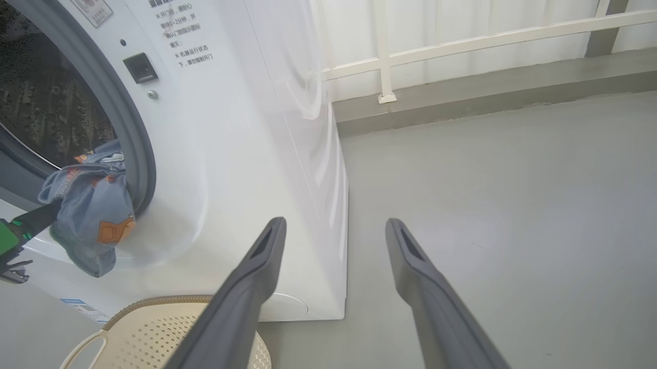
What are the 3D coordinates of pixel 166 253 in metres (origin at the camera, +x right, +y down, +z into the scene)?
(-0.240, 0.072, 0.375)

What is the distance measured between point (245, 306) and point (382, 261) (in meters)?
0.531

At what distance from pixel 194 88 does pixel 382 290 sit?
469 mm

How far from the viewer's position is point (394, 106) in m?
1.020

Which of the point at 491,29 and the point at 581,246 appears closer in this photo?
the point at 581,246

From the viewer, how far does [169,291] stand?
1.425 ft

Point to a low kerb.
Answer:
(462, 97)

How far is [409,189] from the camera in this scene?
0.730 meters

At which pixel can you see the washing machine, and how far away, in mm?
[231,154], 242 mm

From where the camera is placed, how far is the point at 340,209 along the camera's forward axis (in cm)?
56.4

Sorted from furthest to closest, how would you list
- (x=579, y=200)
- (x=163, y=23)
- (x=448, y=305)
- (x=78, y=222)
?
(x=579, y=200), (x=78, y=222), (x=163, y=23), (x=448, y=305)

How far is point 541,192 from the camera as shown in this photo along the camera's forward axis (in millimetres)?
608

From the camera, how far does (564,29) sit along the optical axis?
0.858 meters

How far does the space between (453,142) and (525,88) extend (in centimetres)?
36.5

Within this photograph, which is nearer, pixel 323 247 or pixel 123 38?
pixel 123 38

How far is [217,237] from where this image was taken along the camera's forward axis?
325 millimetres

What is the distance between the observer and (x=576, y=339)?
374 mm

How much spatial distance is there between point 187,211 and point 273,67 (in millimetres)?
206

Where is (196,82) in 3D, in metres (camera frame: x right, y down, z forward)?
(-0.105, -0.100, 0.201)
